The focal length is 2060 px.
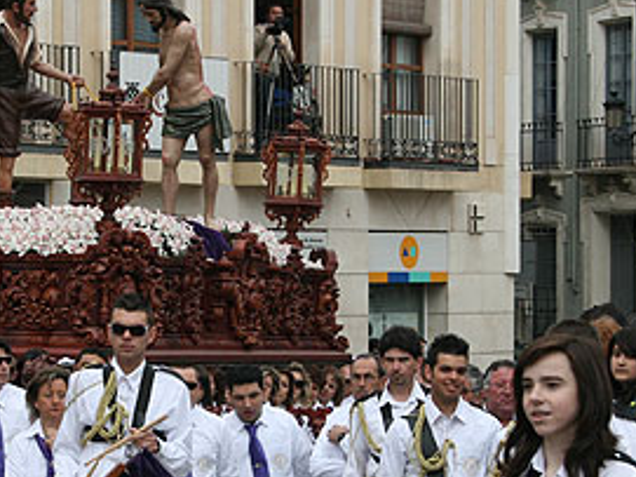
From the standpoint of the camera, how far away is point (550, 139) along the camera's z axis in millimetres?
41741

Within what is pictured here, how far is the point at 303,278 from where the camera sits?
1949cm

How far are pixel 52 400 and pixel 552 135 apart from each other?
31.5 meters

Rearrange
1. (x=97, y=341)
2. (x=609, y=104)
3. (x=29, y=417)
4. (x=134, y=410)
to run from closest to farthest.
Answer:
1. (x=134, y=410)
2. (x=29, y=417)
3. (x=97, y=341)
4. (x=609, y=104)

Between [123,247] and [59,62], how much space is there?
408 inches

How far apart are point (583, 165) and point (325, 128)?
38.7ft

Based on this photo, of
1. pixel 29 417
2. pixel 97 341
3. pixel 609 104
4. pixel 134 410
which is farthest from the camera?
pixel 609 104

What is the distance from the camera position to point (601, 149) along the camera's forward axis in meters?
40.7

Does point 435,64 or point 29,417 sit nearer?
point 29,417

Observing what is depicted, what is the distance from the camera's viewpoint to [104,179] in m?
17.4

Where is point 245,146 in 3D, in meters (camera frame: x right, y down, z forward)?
(-1.02, -1.29, 29.03)

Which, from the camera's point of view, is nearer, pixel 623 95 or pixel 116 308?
pixel 116 308

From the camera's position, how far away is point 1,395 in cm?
1270

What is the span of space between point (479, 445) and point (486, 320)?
22.0m

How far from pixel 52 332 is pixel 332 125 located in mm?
13492

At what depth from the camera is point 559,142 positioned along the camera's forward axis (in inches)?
1636

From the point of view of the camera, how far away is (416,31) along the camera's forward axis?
32039 mm

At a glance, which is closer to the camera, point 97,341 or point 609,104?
point 97,341

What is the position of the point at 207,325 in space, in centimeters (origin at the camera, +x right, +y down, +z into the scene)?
(-99, 78, 1857)

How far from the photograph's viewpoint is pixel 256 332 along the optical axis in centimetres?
1866

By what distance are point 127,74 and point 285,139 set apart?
27.3 ft

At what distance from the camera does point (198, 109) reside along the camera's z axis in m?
19.8

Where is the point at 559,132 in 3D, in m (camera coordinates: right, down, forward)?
(4.80, -2.09, 41.54)
